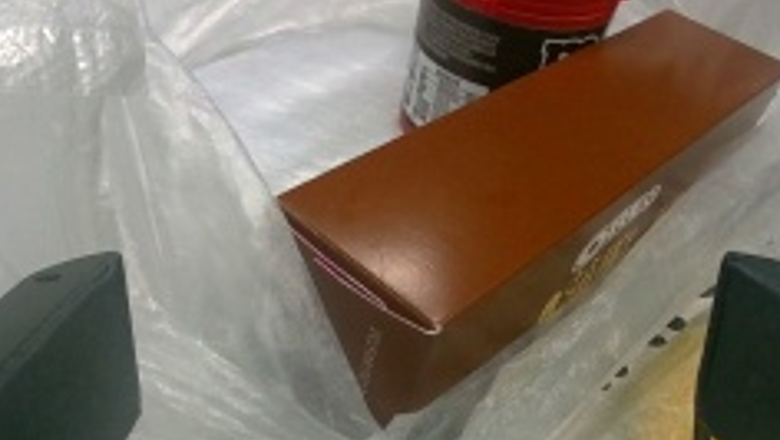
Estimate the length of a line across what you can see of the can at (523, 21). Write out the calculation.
Actual span: about 6.0 cm
Endpoints: (418, 21), (609, 21)
Apparent span = 609 - 418 = 191 px
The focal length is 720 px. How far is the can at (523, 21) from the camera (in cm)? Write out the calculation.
Depth = focal length * actual span / apparent span = 720 * 6.0 / 191 = 22.6 cm
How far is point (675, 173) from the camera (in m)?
0.193
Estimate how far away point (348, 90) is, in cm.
28.9
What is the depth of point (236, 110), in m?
0.268
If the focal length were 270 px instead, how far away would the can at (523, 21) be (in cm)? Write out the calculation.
Depth = focal length * actual span / apparent span = 270 * 6.0 / 191 = 8.5 cm
